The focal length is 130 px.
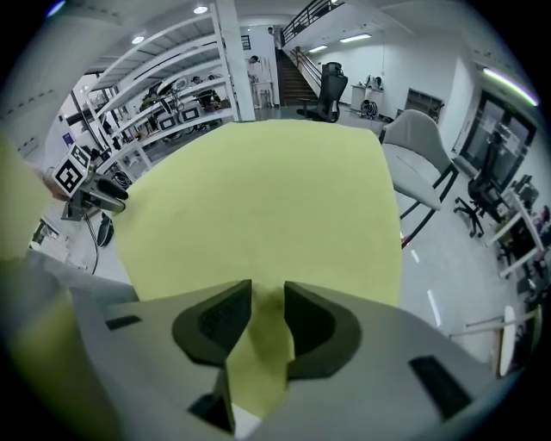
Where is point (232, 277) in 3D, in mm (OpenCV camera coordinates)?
(-35, 59, 126)

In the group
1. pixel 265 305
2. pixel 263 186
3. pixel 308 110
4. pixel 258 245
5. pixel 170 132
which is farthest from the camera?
pixel 308 110

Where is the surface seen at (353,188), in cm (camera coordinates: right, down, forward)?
(12.4, -4.6, 16.3)

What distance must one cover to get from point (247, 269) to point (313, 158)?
0.215 metres

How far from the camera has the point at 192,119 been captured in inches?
53.12

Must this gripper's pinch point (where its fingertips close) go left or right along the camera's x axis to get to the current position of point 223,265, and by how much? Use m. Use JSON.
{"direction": "left", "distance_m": 0.040}

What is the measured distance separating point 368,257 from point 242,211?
0.524 ft

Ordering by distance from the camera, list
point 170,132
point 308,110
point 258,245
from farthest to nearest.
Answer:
point 308,110
point 170,132
point 258,245

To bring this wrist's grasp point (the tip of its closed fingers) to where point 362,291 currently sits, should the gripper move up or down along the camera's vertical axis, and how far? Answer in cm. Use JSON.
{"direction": "down", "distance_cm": 2.2}

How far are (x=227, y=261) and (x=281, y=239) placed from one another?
2.48 inches

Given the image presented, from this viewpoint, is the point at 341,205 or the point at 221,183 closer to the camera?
the point at 341,205

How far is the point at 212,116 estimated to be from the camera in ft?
4.253

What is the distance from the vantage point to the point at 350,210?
0.482ft

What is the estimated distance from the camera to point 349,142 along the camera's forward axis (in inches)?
10.02

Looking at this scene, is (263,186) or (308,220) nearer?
(308,220)

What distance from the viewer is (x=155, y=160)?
6.327 ft

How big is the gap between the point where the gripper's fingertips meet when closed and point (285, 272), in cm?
3.1

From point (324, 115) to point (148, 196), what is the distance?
2114 mm

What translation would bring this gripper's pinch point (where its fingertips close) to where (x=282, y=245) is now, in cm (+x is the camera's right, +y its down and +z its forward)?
(2.4, -2.6, 3.0)

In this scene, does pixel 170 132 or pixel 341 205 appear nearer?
pixel 341 205

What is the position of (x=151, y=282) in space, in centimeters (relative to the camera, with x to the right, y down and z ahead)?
(-14.9, 8.1, 12.6)

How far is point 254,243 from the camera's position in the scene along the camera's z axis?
0.141 metres

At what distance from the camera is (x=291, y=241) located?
0.454ft

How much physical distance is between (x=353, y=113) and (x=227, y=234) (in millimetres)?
4021

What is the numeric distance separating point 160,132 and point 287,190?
7.728 ft

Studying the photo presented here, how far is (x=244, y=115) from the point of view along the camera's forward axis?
1667 mm

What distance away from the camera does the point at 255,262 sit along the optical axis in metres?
0.132
